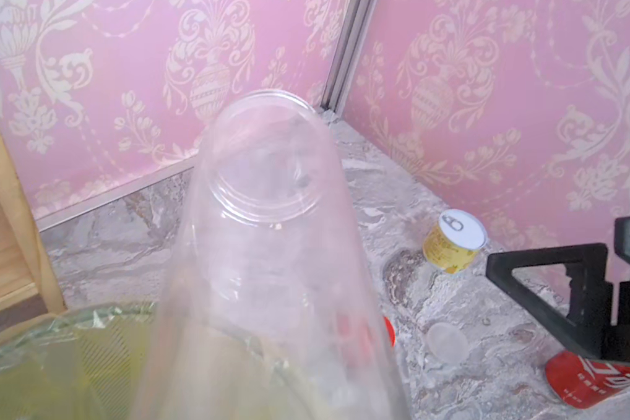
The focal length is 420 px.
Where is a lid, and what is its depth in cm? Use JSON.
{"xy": [460, 227], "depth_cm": 64.2}
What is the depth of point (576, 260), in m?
0.256
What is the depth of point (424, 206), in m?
0.753
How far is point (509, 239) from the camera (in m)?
0.756
